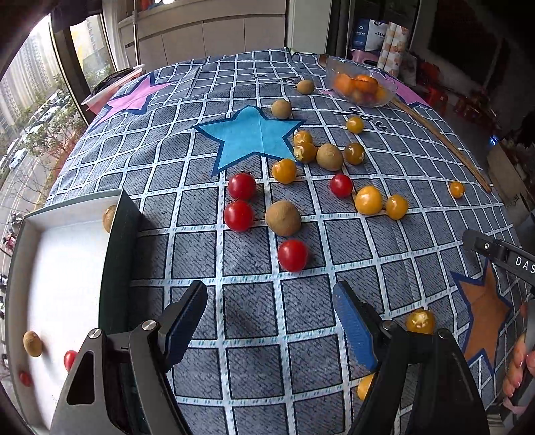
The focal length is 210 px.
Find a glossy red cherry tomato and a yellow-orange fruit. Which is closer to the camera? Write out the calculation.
Glossy red cherry tomato: pixel (292, 255), depth ≈ 12.9 cm
Yellow-orange fruit: pixel (365, 386), depth ≈ 9.0 cm
Comparison: 9.0 < 12.9
Answer: yellow-orange fruit
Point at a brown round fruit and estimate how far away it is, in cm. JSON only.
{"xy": [109, 218], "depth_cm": 13.0}
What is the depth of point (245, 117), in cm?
22.5
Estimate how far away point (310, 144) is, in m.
0.18
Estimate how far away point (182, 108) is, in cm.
24.1
